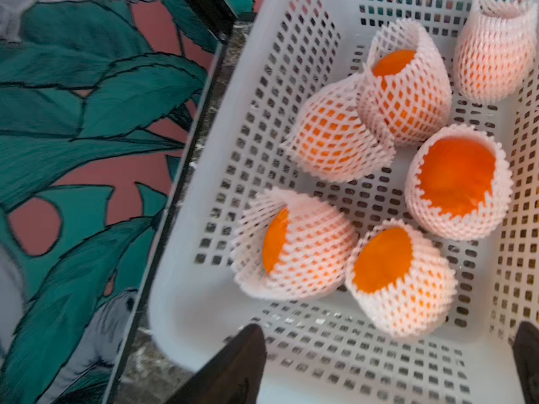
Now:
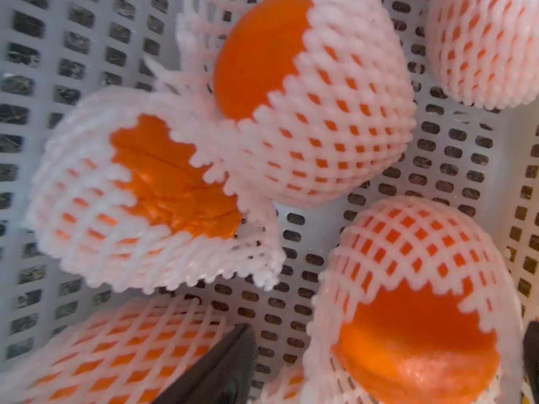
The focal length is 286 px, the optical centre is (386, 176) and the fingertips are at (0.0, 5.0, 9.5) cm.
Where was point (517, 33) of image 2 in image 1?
[489, 54]
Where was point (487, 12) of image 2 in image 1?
[476, 49]
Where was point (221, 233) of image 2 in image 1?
[373, 131]
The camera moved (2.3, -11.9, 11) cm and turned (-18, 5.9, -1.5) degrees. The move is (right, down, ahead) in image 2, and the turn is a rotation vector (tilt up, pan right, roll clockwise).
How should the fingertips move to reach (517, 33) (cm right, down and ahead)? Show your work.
In image 1: (489, 54)
Lens distortion: small, but non-square pixels can throw off triangulation
Estimated depth: about 9.3 cm
Right of the camera: about 4.3 cm
Down from the camera: about -4.4 cm
From the fingertips = (right, down, depth) - fingertips = (4.3, -4.4, 9.3) - (0.0, 5.0, 9.5) = (4.3, -9.4, -0.2) cm
Would closing now pinch that exact spot? no
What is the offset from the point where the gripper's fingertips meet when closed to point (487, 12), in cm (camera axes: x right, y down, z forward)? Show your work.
In image 1: (476, 49)
Lens distortion: small, but non-square pixels can throw off triangulation
Estimated depth: about 9.3 cm
Right of the camera: about 3.3 cm
Down from the camera: about -5.0 cm
From the fingertips = (right, down, depth) - fingertips = (3.3, -5.0, 9.3) - (0.0, 5.0, 9.5) = (3.3, -10.0, -0.2) cm
Would closing now pinch that exact spot? no
